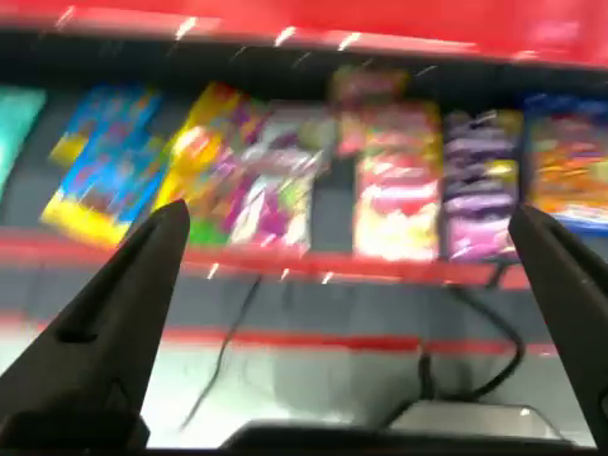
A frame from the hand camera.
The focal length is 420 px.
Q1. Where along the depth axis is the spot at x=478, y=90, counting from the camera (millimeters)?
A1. The camera is 673 millimeters from the spot at x=478, y=90.

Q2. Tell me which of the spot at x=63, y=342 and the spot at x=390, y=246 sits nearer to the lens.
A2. The closer one is the spot at x=63, y=342.

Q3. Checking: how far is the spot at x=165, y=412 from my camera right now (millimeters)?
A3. Close to 938 millimeters.

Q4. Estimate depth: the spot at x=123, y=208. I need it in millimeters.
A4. It's 586 millimeters away.

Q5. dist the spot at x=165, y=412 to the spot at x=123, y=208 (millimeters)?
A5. I get 567 millimeters.

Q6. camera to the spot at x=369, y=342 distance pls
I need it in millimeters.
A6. Roughly 949 millimeters.

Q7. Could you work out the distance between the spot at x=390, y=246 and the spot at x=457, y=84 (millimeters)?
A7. Estimated: 297 millimeters.

